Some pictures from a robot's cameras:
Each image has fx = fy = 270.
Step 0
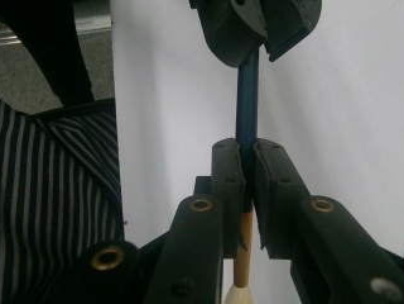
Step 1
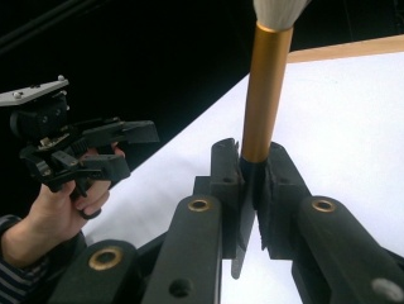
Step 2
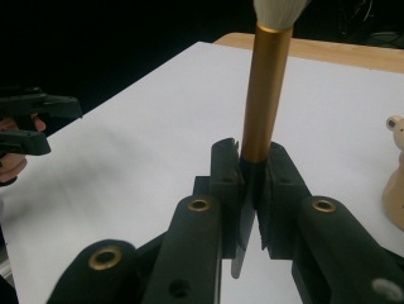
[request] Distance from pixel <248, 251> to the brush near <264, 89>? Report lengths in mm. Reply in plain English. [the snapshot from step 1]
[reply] Around 207 mm.
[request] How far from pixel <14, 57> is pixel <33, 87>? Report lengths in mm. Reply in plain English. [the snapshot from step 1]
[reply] Approximately 675 mm.
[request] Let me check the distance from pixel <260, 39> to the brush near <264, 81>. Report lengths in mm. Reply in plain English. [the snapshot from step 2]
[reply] I'd say 11 mm.
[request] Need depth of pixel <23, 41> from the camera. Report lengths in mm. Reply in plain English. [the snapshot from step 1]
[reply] 826 mm or so.
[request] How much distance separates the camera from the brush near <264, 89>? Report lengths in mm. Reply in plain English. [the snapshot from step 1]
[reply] I'd estimate 72 mm.
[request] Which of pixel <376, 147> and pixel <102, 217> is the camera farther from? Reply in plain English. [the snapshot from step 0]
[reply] Looks like pixel <102, 217>.
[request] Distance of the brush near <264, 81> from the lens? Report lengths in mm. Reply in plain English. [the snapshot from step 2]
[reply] The brush near <264, 81> sits about 72 mm away.
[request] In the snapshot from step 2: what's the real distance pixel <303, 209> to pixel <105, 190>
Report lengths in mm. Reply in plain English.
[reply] I get 326 mm.
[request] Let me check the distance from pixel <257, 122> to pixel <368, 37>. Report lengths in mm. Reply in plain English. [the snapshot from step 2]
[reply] They're about 1890 mm apart.
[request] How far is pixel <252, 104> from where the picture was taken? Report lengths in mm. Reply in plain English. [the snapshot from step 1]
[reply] I'd estimate 77 mm.
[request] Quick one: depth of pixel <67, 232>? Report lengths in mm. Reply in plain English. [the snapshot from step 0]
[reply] I'd say 262 mm.
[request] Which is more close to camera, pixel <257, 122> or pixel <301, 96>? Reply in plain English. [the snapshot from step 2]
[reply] Pixel <257, 122> is in front.
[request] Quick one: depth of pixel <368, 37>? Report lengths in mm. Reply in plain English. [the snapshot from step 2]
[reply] Pixel <368, 37> sits about 1551 mm away.
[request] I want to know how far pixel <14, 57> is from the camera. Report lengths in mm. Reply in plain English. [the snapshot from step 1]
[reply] About 826 mm.
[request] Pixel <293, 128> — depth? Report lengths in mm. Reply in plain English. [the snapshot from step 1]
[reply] 361 mm, roughly.
